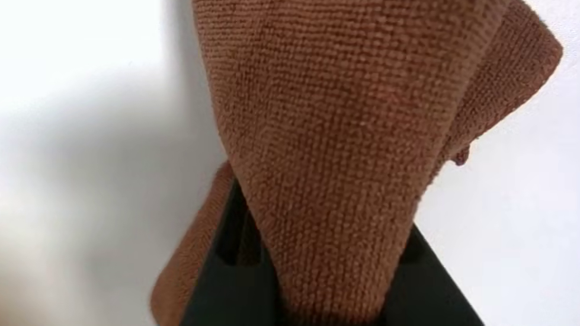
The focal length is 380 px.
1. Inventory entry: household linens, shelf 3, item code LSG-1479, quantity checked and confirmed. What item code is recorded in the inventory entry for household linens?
LSG-1479.
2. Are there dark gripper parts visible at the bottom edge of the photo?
Yes, there are.
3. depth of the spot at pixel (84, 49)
Maybe 13.7 centimetres.
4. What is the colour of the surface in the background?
The surface in the background is white.
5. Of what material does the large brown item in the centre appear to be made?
Woven or knitted fabric.
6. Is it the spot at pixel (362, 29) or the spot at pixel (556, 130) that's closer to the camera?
The spot at pixel (362, 29), I think.
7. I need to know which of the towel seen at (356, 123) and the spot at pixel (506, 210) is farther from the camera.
It's the spot at pixel (506, 210).
